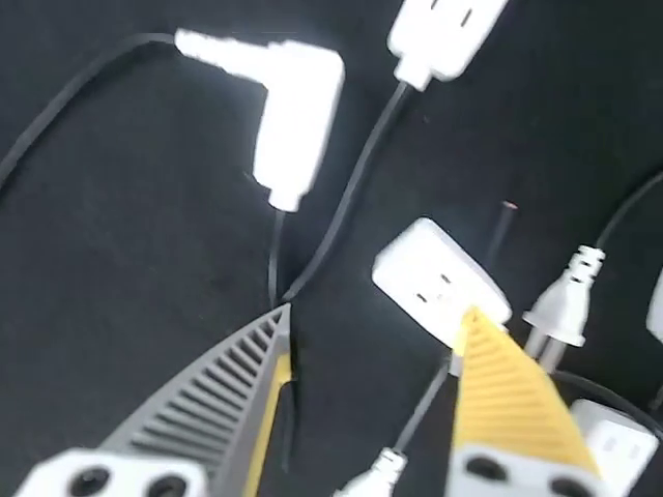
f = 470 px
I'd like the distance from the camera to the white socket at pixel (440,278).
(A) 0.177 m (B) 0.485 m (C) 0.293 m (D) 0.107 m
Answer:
(A)
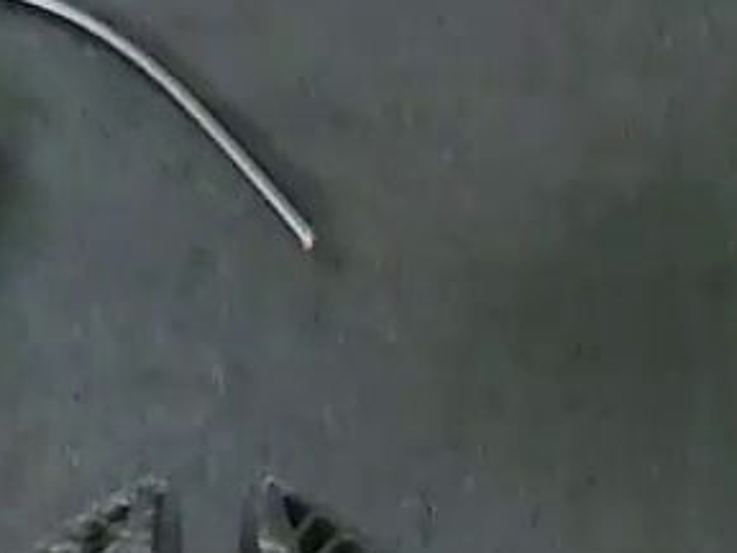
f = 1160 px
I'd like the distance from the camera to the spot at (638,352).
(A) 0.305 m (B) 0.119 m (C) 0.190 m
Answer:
(C)
